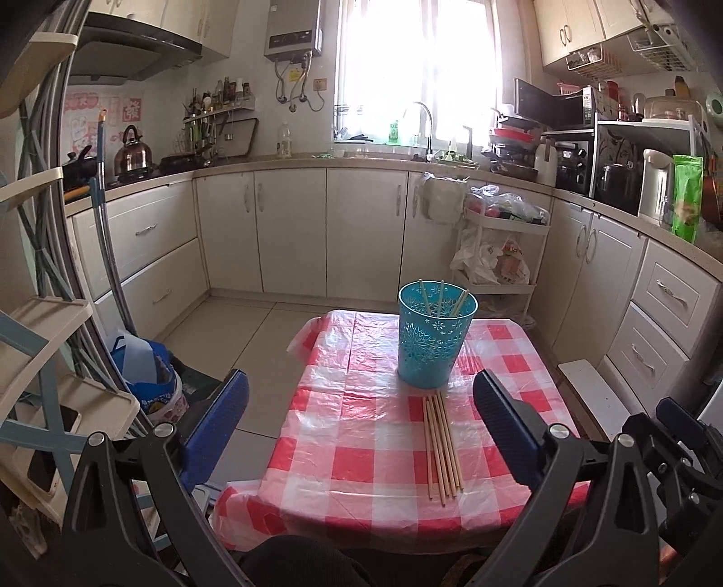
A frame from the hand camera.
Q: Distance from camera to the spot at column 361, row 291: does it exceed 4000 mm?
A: No
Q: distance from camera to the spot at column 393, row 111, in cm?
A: Estimated at 154.4 cm.
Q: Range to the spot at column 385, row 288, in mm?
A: It's about 1446 mm away.
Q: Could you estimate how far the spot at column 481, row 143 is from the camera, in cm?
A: The spot at column 481, row 143 sits about 151.6 cm away.
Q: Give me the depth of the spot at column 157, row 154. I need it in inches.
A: 53.6 in.
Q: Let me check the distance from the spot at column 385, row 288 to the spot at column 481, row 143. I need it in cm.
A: I get 117.6 cm.
